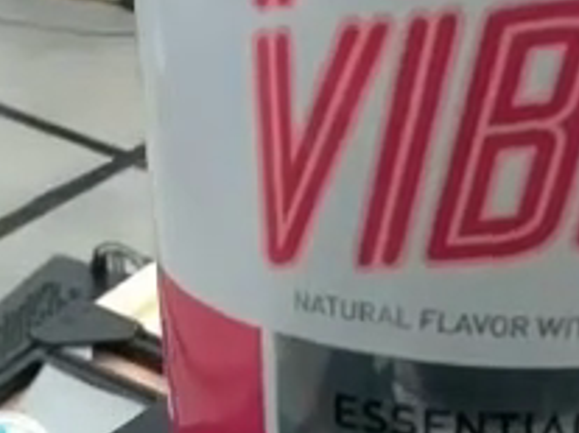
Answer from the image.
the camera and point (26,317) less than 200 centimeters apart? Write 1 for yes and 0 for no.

1

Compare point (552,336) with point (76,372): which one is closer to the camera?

point (552,336)

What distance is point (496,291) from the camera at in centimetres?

6 centimeters

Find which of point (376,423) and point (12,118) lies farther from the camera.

point (12,118)

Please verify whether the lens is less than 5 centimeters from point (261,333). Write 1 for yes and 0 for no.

0

